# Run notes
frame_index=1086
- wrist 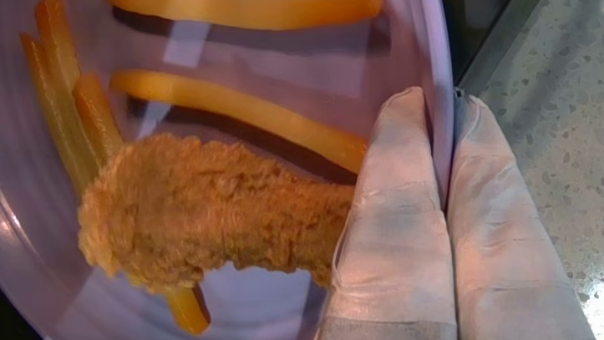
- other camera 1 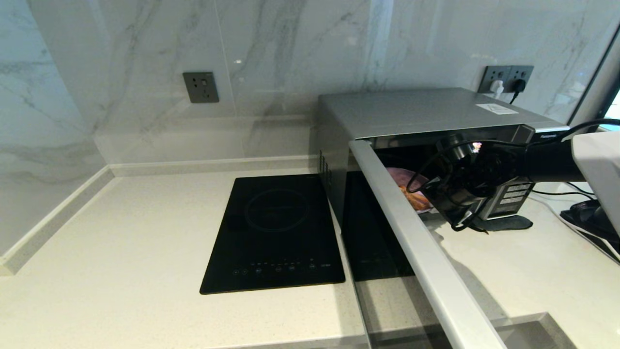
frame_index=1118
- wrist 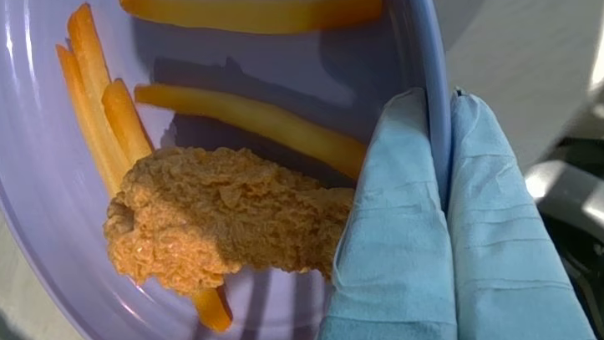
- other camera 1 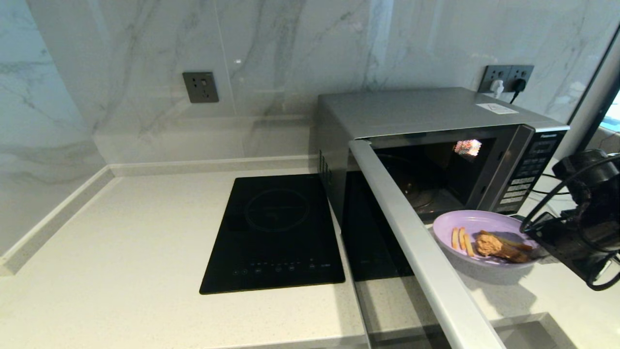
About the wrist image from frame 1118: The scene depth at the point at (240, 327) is twenty centimetres.
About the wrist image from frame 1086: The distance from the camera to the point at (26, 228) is twenty-two centimetres.
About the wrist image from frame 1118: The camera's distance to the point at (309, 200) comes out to fifteen centimetres.
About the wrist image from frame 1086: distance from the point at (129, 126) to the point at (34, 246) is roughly six centimetres
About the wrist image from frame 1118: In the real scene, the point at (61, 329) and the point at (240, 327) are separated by twenty-one centimetres, point to point.
